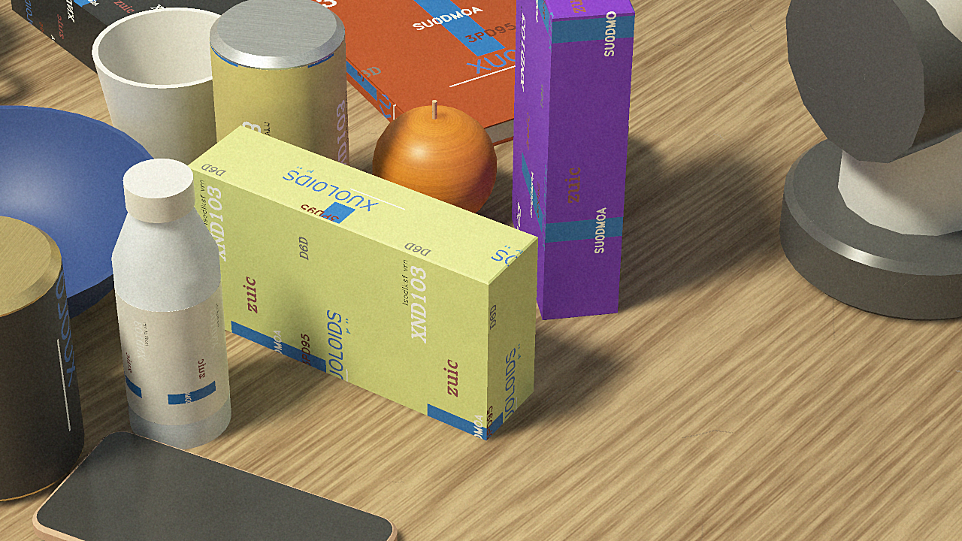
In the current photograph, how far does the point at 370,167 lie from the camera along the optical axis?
1.21 meters

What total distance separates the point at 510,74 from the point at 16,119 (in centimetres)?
27.7

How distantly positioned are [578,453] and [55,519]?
23.6 centimetres

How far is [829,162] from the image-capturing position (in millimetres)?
1158

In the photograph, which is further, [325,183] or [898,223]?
[898,223]

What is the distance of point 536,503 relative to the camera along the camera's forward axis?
1002 millimetres

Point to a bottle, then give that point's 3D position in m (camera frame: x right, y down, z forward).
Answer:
(170, 309), at (-0.135, 0.017, 0.980)

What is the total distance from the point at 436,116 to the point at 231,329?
0.501 ft

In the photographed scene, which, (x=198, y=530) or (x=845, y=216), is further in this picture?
(x=845, y=216)

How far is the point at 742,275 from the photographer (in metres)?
1.14

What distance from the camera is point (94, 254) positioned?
113.5cm

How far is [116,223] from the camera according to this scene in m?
1.14

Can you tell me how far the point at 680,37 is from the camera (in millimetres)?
1323

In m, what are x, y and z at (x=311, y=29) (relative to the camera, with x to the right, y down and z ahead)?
(-0.082, -0.117, 1.090)

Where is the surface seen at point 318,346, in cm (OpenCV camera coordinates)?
(-7.7, 3.6, 106.5)

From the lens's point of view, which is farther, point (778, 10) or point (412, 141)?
point (778, 10)

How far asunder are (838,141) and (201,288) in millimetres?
321

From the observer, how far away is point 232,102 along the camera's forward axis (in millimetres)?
1090
